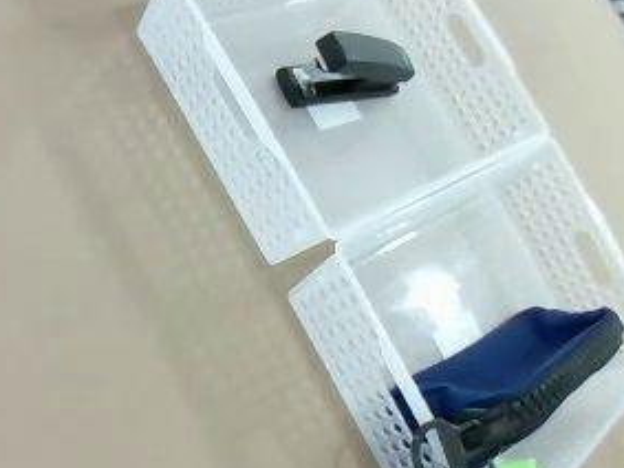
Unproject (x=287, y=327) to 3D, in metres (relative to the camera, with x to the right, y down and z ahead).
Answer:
(-0.015, 0.061, 0.520)

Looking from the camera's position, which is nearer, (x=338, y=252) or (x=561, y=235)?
(x=338, y=252)

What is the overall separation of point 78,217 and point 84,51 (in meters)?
0.125

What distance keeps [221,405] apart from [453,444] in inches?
5.50

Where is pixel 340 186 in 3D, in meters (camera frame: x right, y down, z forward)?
(0.022, -0.035, 0.597)

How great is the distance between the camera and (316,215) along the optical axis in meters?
0.472

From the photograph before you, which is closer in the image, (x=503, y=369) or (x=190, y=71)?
(x=190, y=71)

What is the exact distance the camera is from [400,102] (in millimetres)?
677

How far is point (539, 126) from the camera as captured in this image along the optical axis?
66.2 cm

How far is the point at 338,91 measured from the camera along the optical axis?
622 millimetres

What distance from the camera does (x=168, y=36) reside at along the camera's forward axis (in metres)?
0.517

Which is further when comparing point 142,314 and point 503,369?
point 503,369

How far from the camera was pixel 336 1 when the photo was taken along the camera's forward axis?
0.680 m

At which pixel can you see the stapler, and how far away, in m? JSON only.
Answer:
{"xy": [351, 71], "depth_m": 0.588}

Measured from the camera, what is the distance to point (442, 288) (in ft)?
2.012

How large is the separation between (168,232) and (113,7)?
17.5 cm

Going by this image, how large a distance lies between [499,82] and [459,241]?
0.469ft

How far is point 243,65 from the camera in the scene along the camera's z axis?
1.926ft
